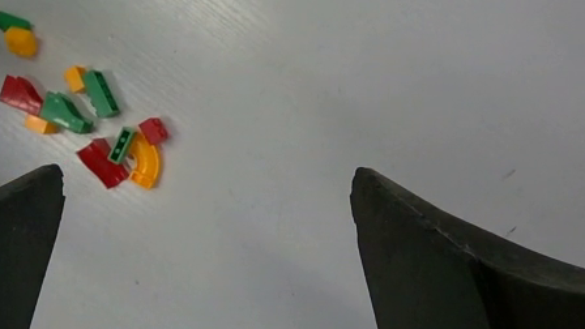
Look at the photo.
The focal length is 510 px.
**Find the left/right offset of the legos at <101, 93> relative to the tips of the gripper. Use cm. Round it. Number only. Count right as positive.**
-8

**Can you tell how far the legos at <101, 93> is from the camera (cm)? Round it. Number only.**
34

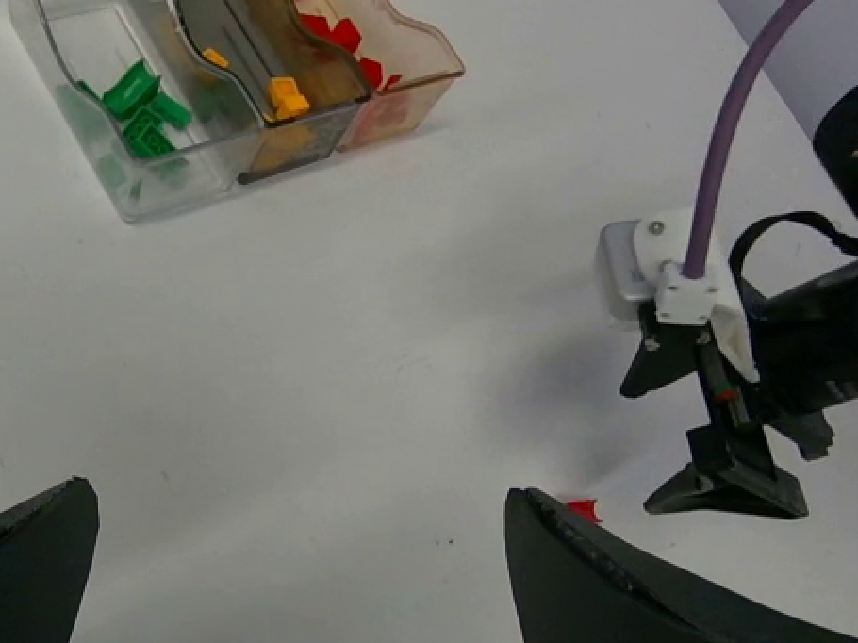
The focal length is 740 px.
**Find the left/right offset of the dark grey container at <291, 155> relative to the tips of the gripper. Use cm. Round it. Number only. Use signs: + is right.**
-2

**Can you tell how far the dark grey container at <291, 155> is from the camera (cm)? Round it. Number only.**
46

